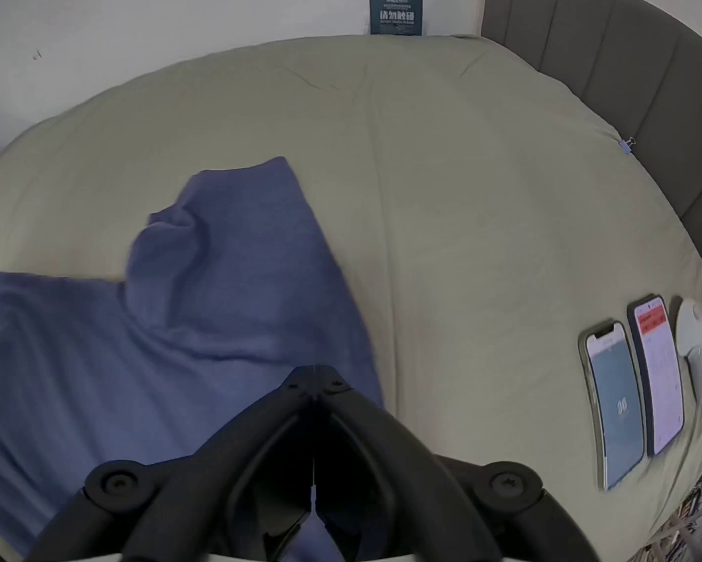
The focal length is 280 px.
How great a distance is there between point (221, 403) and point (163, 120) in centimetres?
43.9

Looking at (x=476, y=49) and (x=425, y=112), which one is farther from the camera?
(x=476, y=49)

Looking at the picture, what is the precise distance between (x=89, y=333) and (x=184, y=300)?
0.105 metres

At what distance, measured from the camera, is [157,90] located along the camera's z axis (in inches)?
16.40

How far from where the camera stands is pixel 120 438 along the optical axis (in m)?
0.142

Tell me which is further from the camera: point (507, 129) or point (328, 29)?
point (328, 29)

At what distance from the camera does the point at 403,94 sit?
352mm

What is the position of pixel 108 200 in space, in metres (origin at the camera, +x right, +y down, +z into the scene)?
(-0.296, -0.093, 0.249)

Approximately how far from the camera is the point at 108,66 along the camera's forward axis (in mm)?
493

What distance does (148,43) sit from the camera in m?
0.495

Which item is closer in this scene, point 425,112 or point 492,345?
point 492,345

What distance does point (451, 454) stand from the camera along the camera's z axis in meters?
0.158

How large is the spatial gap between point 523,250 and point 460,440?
0.550 feet

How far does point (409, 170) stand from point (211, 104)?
33.7cm

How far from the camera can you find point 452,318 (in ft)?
0.660

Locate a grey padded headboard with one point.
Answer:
(642, 73)

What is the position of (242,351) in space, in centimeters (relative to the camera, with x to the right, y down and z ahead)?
(-7.0, 4.8, 17.4)

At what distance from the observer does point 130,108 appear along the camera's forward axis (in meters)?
0.382
